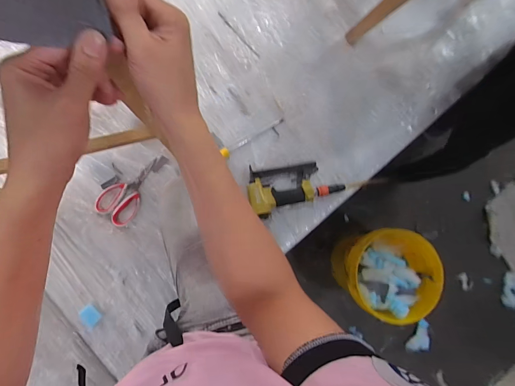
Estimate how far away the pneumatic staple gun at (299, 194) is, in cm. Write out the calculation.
Opposite edges: (258, 215), (345, 184)
Real span ≈ 24.3 cm
Apparent span = √((345 − 258)² + (215 − 184)²) = 92 px
Focal length ≈ 310 px
Depth = focal length × real span ÷ apparent span = 310 × 24.3 ÷ 92 = 81.9 cm
